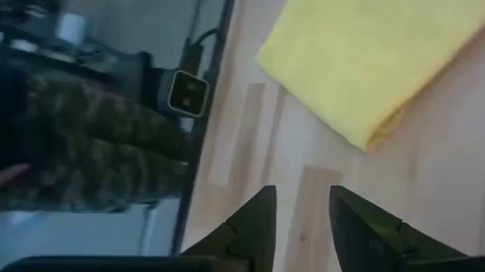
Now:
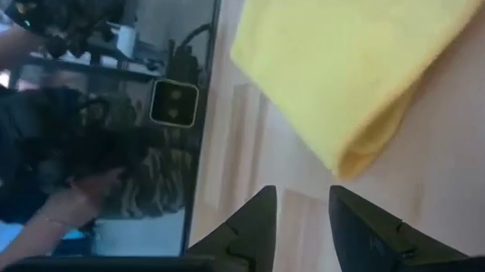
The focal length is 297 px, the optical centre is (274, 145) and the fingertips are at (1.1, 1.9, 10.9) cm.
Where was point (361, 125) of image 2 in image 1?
[387, 114]
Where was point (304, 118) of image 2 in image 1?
[332, 110]
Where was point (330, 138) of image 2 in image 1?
[362, 123]
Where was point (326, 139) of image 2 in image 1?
[359, 123]
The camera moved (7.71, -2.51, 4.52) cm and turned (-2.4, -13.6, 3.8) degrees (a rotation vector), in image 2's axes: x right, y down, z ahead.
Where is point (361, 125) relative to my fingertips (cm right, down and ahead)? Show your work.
Same point in image 1: (387, 114)
Lens distortion: small
Without the rotation = (387, 114) rotated by (2.4, 13.6, -3.8) degrees = (475, 85)
Shift in x = 475 - 361 = 114 px
Pixels from centre = 475 - 274 = 201 px
Depth = (focal length * move right - pixels from centre * move ahead) / shift = (297 * 7.71 - 201 * 4.52) / 114 = (2289.87 - 908.52) / 114 = 1381.35 / 114 = 12.1 cm
Right of the camera = (x - centre x) * depth / focal length = (361 - 274) * 12.1 / 297 = 3.5 cm
Down from the camera = (y - centre y) * depth / focal length = (125 - 145) * 12.1 / 297 = -0.8 cm
Offset = (right, down, depth) - fingertips = (3.5, -0.8, 12.1) - (1.1, 1.9, 10.9) = (2.4, -2.7, 1.2) cm
Would closing now pinch that exact spot? no
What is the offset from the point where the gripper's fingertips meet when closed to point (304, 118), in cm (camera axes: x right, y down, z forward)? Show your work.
Same point in image 1: (332, 110)
Lens distortion: small
Without the rotation = (332, 110) rotated by (2.4, 13.6, -3.8) degrees = (408, 87)
Shift in x = 408 - 304 = 104 px
Pixels from centre = 408 - 274 = 134 px
Depth = (focal length * move right - pixels from centre * move ahead) / shift = (297 * 7.71 - 134 * 4.52) / 104 = (2289.87 - 605.68) / 104 = 1684.19 / 104 = 16.2 cm
Right of the camera = (x - centre x) * depth / focal length = (304 - 274) * 16.2 / 297 = 1.6 cm
Down from the camera = (y - centre y) * depth / focal length = (118 - 145) * 16.2 / 297 = -1.5 cm
Offset = (right, down, depth) - fingertips = (1.6, -1.5, 16.2) - (1.1, 1.9, 10.9) = (0.5, -3.4, 5.3) cm
Would closing now pinch that exact spot? no
